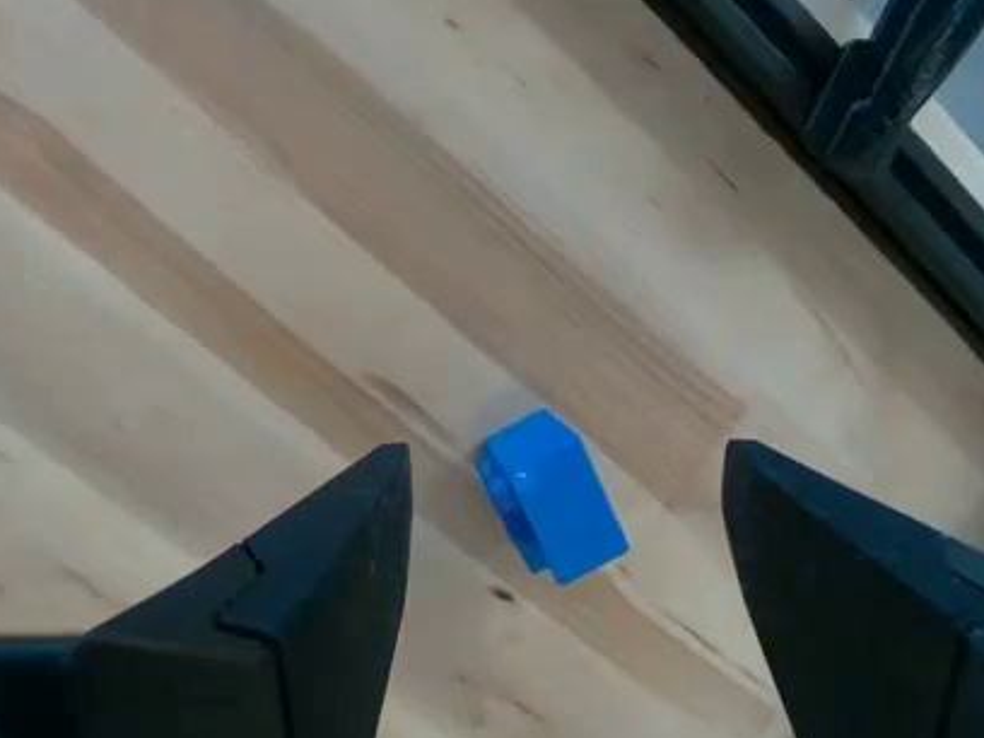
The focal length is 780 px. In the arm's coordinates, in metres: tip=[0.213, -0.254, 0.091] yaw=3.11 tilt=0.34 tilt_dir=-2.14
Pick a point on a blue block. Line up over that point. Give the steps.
Blue block: pixel (543, 485)
Going straight down, the gripper lands at: (469, 383)
Offset right in the image: about 0.013 m
Offset up in the image: about -0.021 m
Image right, in the arm's axes = (cos(yaw), sin(yaw)) = (cos(3.11), sin(3.11)) = (-1.000, 0.032)
Image up, in the arm's axes = (-sin(yaw), cos(yaw)) = (-0.032, -1.000)
Move = offset right * image right + offset up * image up = 0.013 * (-1.000, 0.032) + (-0.021) * (-0.032, -1.000) = (-0.012, 0.021) m
Goal = tip + move = (0.213, -0.254) + (-0.012, 0.021) = (0.201, -0.233) m
Length of the move = sqrt((-0.012)^2 + 0.021^2) = 0.024 m
Already lined up (within 0.02 m)? 0.024 >= 0.02, so no
